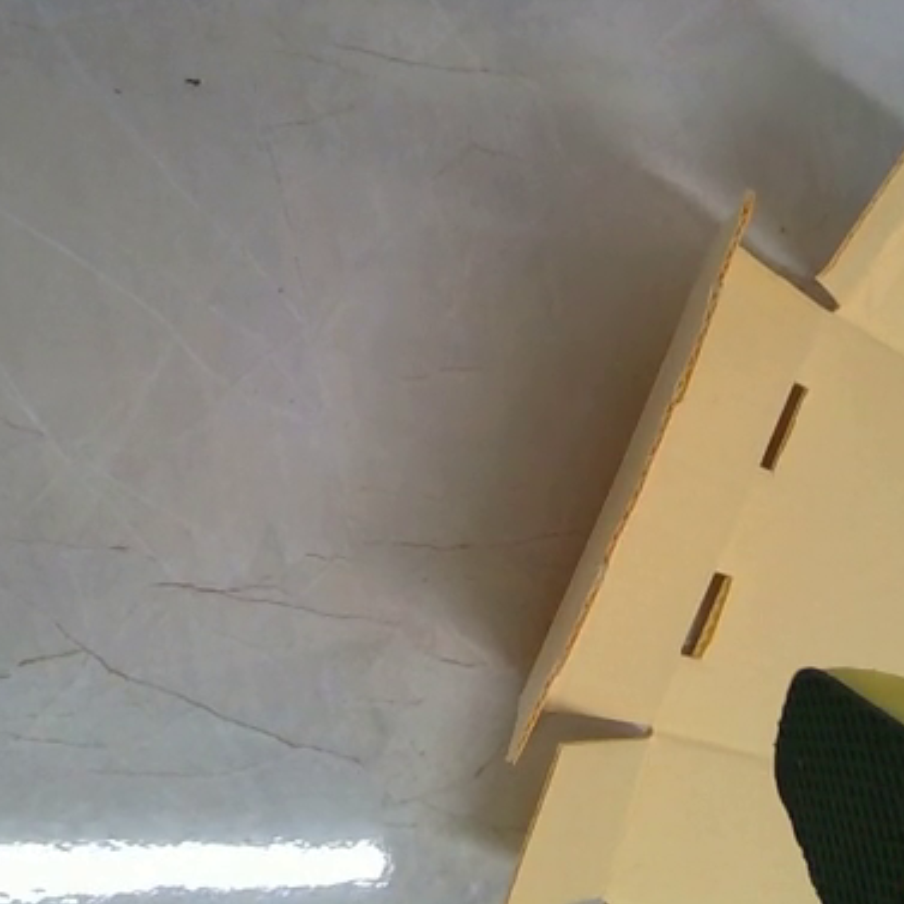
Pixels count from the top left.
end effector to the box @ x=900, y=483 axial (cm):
12.5
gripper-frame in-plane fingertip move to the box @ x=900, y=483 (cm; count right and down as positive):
[14.1, 5.4]
